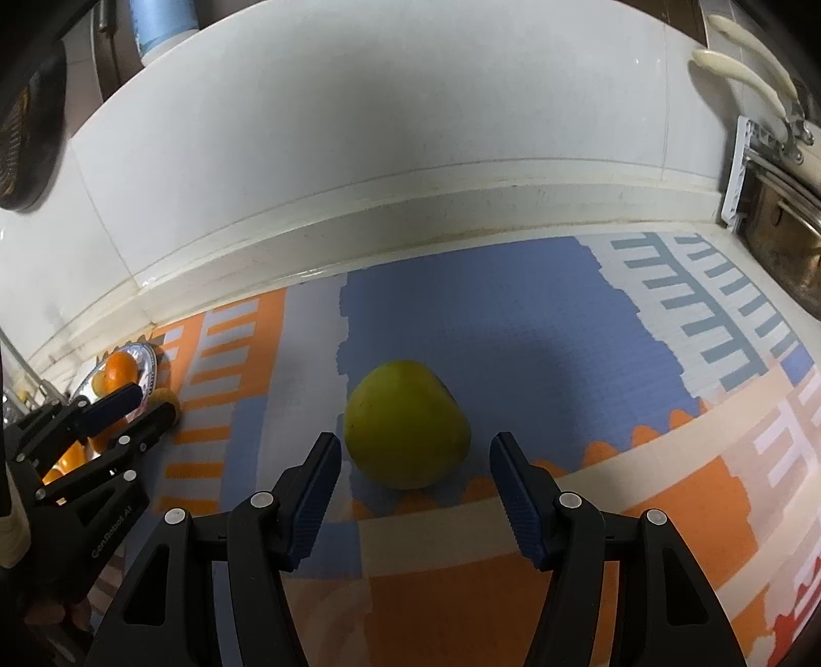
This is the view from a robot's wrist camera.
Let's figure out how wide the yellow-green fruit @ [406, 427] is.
4.2 cm.
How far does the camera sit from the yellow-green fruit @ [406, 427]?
10.1 cm.
